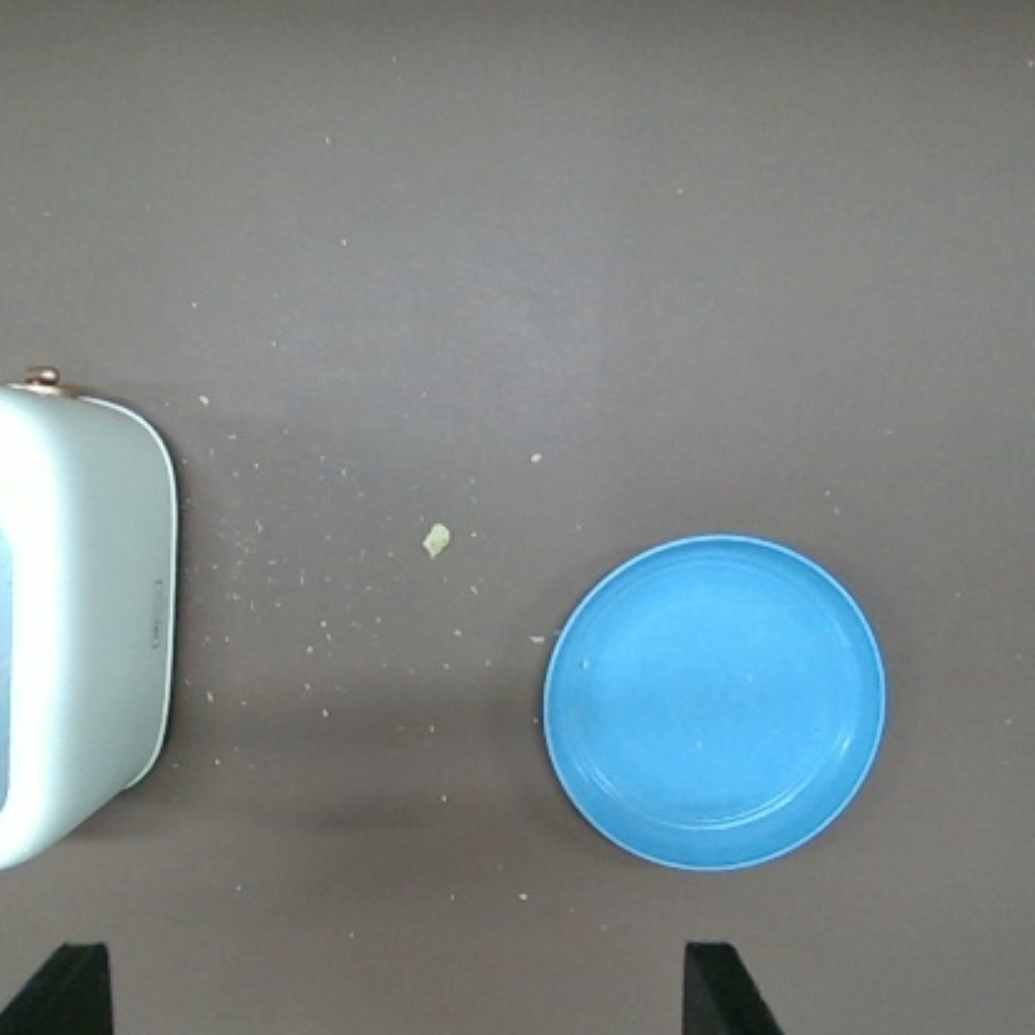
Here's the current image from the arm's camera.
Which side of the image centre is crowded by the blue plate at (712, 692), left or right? right
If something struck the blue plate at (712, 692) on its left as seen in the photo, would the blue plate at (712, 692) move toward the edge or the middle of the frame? the edge
